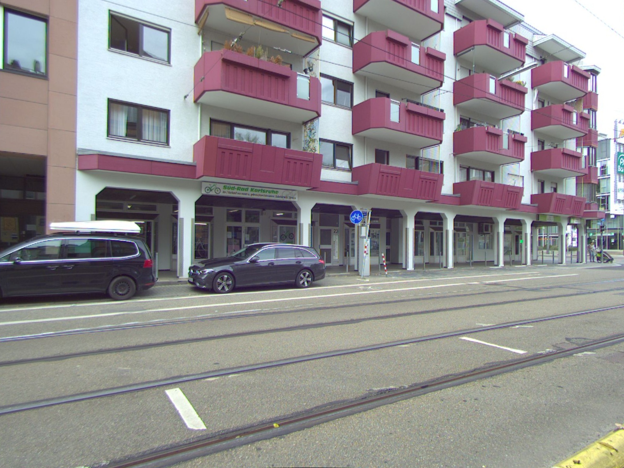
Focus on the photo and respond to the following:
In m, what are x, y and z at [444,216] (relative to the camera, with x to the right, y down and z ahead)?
(7.46, -0.93, 21.63)

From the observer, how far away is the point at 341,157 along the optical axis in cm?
1947

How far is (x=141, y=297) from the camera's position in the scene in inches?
395

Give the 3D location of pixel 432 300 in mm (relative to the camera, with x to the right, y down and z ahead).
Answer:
(3001, 1582, 9543)

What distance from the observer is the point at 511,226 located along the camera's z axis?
1278 inches

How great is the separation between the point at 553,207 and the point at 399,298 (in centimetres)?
2138

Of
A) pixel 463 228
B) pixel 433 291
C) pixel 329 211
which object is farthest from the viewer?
pixel 463 228

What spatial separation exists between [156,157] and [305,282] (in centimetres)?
638

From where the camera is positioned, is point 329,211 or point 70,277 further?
point 329,211

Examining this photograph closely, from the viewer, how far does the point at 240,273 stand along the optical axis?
39.3 ft

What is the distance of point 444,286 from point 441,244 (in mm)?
9821

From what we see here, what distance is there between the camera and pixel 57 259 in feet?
31.0

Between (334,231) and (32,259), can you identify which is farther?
(334,231)

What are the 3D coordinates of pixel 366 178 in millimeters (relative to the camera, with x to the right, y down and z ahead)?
(2373, -2352, 16807)

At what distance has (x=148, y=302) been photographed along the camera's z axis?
9081mm

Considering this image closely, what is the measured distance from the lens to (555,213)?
28.2m

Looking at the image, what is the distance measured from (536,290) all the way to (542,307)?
3.30 m

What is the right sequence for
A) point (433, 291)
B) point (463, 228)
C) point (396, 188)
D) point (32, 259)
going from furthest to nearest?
point (463, 228) > point (396, 188) > point (433, 291) > point (32, 259)

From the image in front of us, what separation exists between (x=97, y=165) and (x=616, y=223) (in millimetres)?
87403

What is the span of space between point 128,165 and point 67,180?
5.82 ft

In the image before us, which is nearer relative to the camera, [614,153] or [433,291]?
[433,291]

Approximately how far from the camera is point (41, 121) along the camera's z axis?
1140 cm

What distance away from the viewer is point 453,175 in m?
21.9
